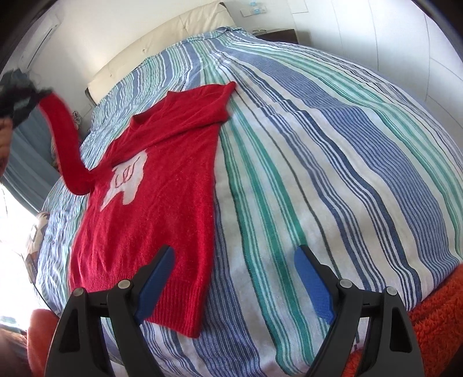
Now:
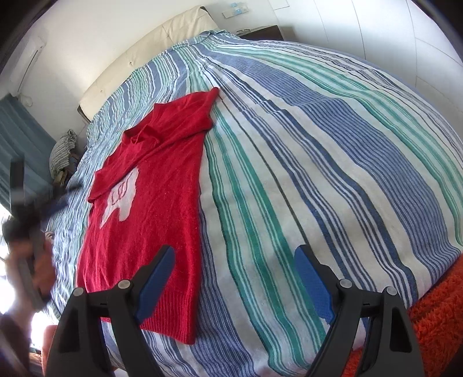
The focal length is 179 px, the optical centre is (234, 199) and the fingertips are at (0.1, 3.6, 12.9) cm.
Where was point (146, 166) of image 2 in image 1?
[156, 152]
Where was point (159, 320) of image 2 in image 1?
[162, 311]
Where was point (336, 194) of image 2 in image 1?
[352, 195]
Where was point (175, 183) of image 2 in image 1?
[188, 170]
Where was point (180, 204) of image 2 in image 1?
[193, 191]
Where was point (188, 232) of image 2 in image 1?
[201, 220]
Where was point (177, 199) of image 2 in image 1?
[191, 186]
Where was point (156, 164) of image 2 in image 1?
[166, 150]
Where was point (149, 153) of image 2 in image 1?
[159, 139]
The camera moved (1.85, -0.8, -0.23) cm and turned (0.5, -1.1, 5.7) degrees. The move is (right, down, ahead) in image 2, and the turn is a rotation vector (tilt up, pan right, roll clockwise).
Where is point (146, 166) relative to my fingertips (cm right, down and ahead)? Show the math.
In image 1: (156, 152)
Lens distortion: too large to triangulate
Depth ≈ 27.5 cm
Right of the camera ≈ -14.8 cm
Down from the camera ≈ -5.5 cm
From the fingertips = (right, down, depth) - fingertips = (-14.8, -5.5, 27.5) - (0.1, 3.6, 12.9) = (-14.9, -9.1, 14.6) cm
Would closing now pinch that exact spot? no
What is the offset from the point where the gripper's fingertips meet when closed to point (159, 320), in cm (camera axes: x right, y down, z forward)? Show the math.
In image 1: (162, 311)
Lens distortion: too large to triangulate
Depth ≈ 13.0 cm
Right of the camera ≈ -7.0 cm
Down from the camera ≈ 11.4 cm
From the fingertips = (right, down, depth) - fingertips = (-7.0, 11.4, 13.0) - (0.1, 3.6, 12.9) = (-7.1, 7.8, 0.1) cm
Would closing now pinch that exact spot? no
